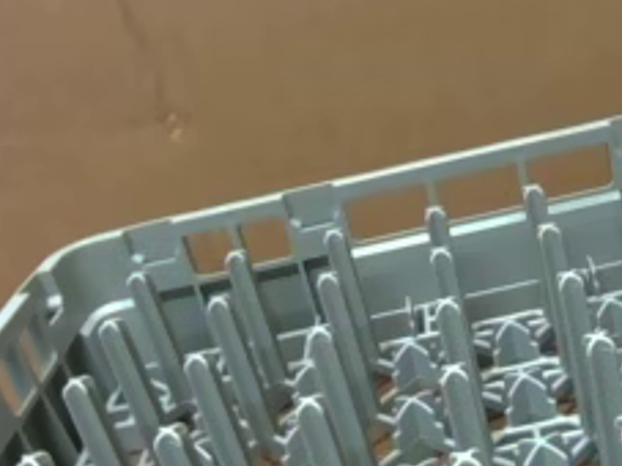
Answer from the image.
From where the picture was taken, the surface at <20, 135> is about 0.620 meters away.
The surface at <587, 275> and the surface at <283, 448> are 0.195 meters apart.
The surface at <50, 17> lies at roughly 0.589 meters from the camera.
